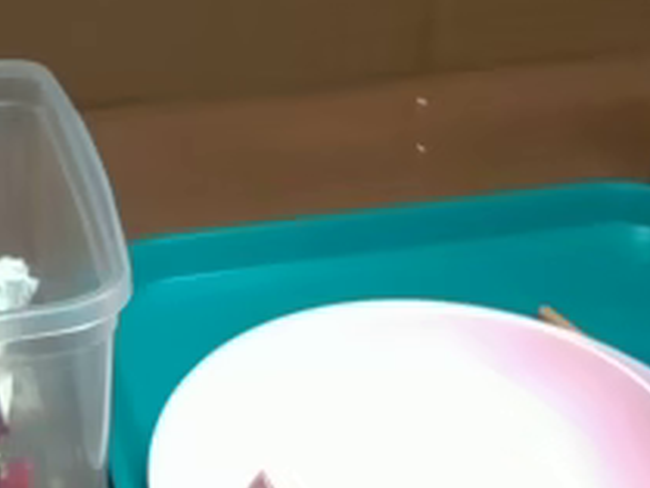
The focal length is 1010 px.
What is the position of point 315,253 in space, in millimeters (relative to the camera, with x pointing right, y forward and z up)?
(-6, 469, -4)

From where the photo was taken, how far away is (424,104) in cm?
64.3

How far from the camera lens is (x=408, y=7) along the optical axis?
2.151ft

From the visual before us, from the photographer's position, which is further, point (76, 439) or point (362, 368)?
point (362, 368)

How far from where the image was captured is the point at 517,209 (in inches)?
19.82

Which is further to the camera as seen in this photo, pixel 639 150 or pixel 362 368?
pixel 639 150

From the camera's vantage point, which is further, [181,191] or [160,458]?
[181,191]

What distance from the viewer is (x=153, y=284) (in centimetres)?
44.1

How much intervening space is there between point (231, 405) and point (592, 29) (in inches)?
18.16

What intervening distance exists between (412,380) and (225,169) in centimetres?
21.4

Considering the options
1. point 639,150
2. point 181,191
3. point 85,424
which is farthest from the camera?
point 639,150

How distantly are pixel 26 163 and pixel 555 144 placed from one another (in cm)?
32.5

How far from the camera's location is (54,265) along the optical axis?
1.137 feet

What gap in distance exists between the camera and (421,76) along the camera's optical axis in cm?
68.3

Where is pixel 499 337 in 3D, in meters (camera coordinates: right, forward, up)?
(0.060, 0.386, -0.034)

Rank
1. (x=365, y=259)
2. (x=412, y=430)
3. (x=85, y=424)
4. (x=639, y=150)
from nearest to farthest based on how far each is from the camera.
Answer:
(x=85, y=424)
(x=412, y=430)
(x=365, y=259)
(x=639, y=150)

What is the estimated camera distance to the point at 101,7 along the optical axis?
584mm

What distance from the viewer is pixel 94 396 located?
0.261 m

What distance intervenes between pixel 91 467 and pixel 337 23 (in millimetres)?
425

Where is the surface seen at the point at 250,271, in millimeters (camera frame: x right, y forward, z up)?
(-34, 454, -12)

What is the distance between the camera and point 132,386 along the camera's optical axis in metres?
0.382

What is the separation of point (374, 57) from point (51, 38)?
0.680ft
